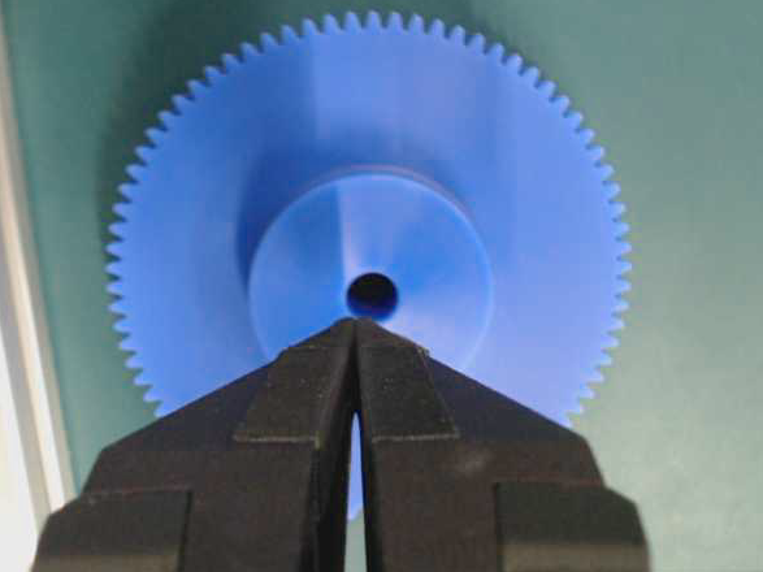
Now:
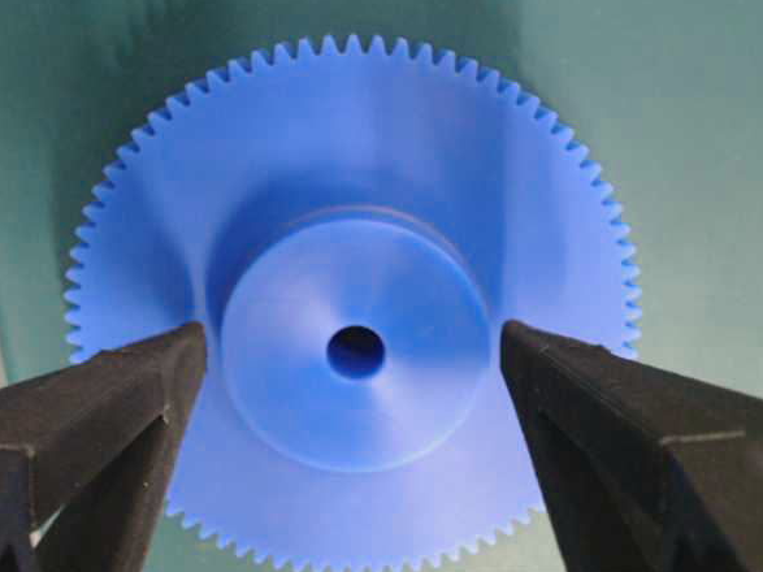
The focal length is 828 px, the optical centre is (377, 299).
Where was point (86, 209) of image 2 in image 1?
[129, 168]
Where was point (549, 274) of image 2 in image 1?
[547, 231]
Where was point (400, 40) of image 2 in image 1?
[415, 18]
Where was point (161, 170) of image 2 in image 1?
[200, 131]
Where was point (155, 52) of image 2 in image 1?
[194, 31]
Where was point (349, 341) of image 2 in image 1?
[365, 292]
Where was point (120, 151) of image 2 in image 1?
[162, 115]
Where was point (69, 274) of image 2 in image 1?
[112, 228]
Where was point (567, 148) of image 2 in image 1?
[563, 117]
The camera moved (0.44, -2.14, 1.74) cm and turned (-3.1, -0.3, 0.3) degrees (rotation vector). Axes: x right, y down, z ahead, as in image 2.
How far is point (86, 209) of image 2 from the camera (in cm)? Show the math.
Match in image 1: (129, 168)
Lens distortion: small
Without the rotation = (129, 168) rotated by (3.1, 0.3, -0.3) degrees = (130, 123)
Shift in y = 123 - 209 = -86 px
Pixels from centre = 123 - 299 = -176 px
Depth = (focal length * move down - pixels from centre * move ahead) / shift = (828 * (-2.14) - (-176) * 1.74) / (-86) = (-1771.92 - (-306.24)) / (-86) = -1465.68 / (-86) = 17.0 cm
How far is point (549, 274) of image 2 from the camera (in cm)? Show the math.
Match in image 1: (547, 231)
Lens distortion: small
Without the rotation = (547, 231) rotated by (3.1, 0.3, -0.3) degrees = (552, 185)
Shift in y = 185 - 274 = -89 px
Pixels from centre = 185 - 299 = -114 px
Depth = (focal length * move down - pixels from centre * move ahead) / shift = (828 * (-2.14) - (-114) * 1.74) / (-89) = (-1771.92 - (-198.36)) / (-89) = -1573.56 / (-89) = 17.7 cm
